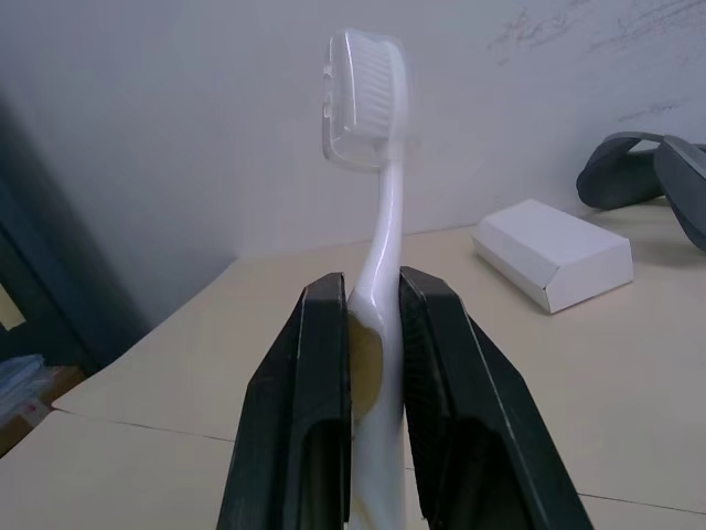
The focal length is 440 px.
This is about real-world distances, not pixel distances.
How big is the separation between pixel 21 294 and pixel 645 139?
1.07 m

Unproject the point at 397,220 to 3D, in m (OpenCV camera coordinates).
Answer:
(0.012, -0.010, 0.103)

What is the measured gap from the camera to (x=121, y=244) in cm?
84.4

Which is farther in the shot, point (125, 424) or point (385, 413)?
point (125, 424)

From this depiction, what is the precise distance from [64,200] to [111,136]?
168 mm

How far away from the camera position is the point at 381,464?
0.247 ft

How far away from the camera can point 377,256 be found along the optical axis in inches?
3.59

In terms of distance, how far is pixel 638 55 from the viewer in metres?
0.46

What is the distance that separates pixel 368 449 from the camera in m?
0.07

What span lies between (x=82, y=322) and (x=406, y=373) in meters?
1.00

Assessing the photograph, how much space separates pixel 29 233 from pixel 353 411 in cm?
100.6

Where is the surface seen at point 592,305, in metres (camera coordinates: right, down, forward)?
(0.196, 0.032, 0.345)

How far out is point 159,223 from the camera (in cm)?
81.7

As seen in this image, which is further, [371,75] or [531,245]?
[531,245]

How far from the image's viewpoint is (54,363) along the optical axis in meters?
0.94

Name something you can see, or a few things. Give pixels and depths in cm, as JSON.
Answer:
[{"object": "toothbrush", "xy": [368, 156], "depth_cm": 11.5}]

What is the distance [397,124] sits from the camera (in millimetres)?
116

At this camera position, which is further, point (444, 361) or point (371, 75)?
point (371, 75)
